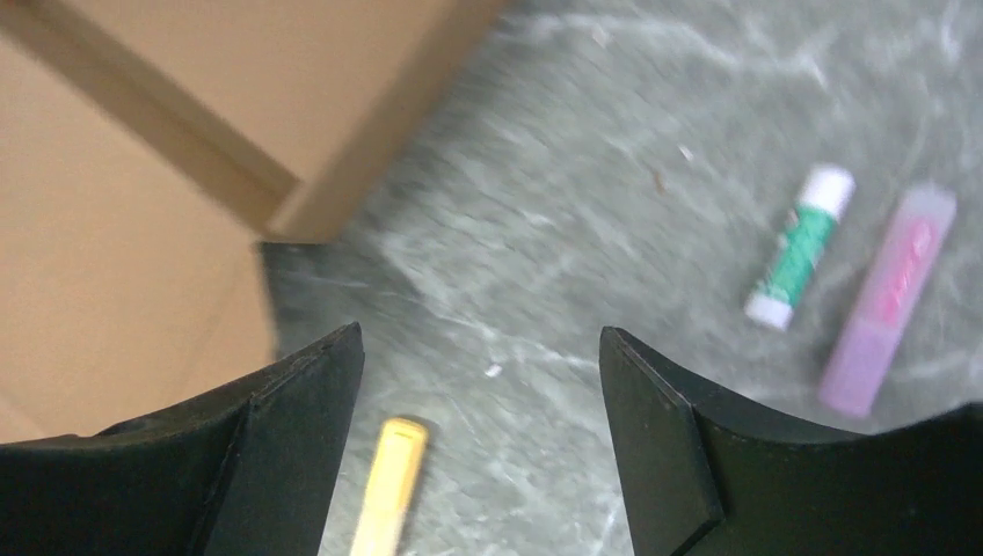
Operator: If the items were listed from top to bottom as they appear in the image, would the purple highlighter located at (898, 272) come before the yellow highlighter located at (400, 448)?
Robot: Yes.
Operator: Treated as a south-up map, would the purple highlighter located at (898, 272) lie to the north of the yellow highlighter located at (400, 448)?
Robot: No.
Operator: To set a cup at the far right of the pair in the image, next to which object should it go, the yellow highlighter located at (400, 448) or the purple highlighter located at (898, 272)?
Robot: The purple highlighter.
Operator: Suppose another picture is butted against this photo's left edge. Is the purple highlighter located at (898, 272) nearer that shared border than the opposite edge?
Robot: No.
